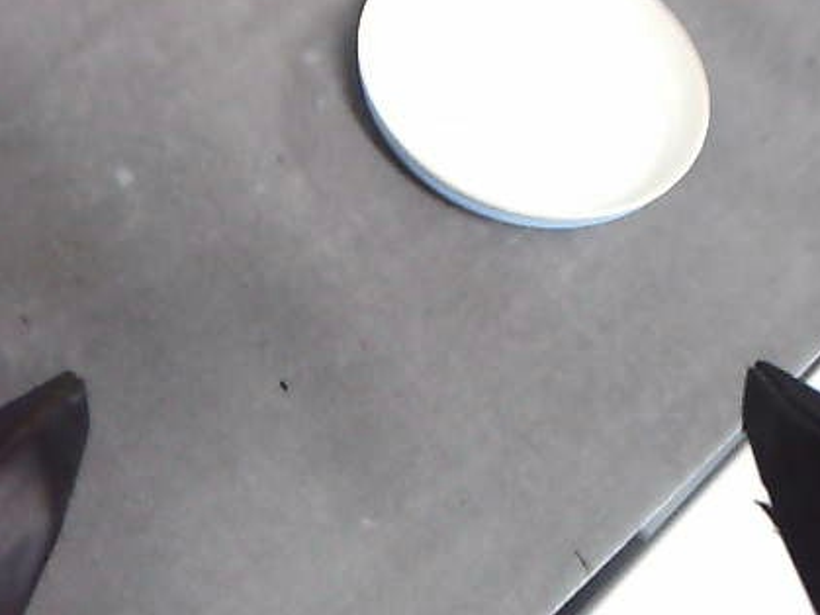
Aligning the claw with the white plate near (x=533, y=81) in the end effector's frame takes 0.07 meters to the right and 0.06 meters down.
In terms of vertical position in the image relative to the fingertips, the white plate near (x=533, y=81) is further up.
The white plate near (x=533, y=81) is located 0.41 meters from the end effector's fingertips.
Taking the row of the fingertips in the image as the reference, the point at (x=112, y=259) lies above it.
